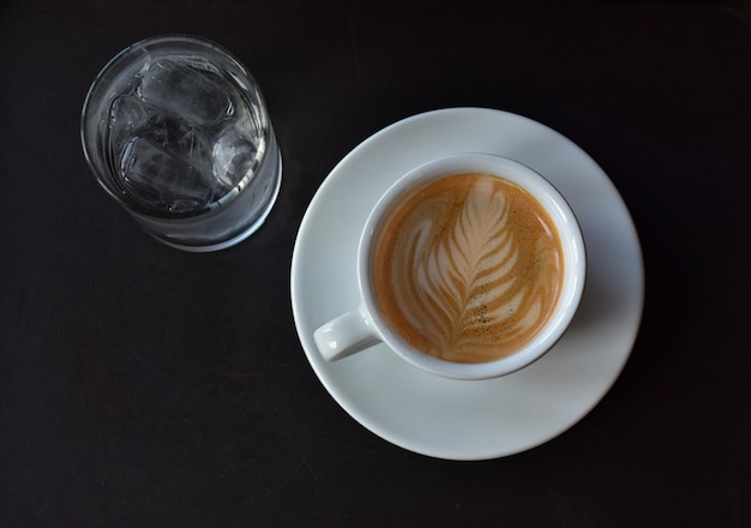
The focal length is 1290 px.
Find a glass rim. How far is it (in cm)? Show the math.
Location: (95, 135)
Edge pixels: (83, 149), (260, 91)
Span in the image = sqrt((260 - 83)^2 + (149 - 91)^2) = 186 px
Physical span: about 7.8 cm
Depth = focal length * physical span / span in the image = 1290 * 7.8 / 186 = 54.1 cm
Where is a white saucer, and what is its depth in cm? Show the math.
Location: (462, 401)
Edge pixels: (359, 147), (568, 427)
Span in the image = sqrt((568 - 359)^2 + (427 - 147)^2) = 349 px
Physical span: about 14.0 cm
Depth = focal length * physical span / span in the image = 1290 * 14.0 / 349 = 51.7 cm
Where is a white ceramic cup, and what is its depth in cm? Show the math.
Location: (379, 331)
Edge pixels: (319, 351), (571, 214)
Span in the image = sqrt((571 - 319)^2 + (351 - 214)^2) = 287 px
Physical span: about 10.9 cm
Depth = focal length * physical span / span in the image = 1290 * 10.9 / 287 = 49.0 cm
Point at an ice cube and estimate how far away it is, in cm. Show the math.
Location: (166, 179)
Edge pixels: (121, 160), (214, 201)
Span in the image = sqrt((214 - 121)^2 + (201 - 160)^2) = 102 px
Physical span: about 4.3 cm
Depth = focal length * physical span / span in the image = 1290 * 4.3 / 102 = 54.4 cm
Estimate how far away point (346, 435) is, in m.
0.542
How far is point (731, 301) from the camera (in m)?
0.543
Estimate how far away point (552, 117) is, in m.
0.556
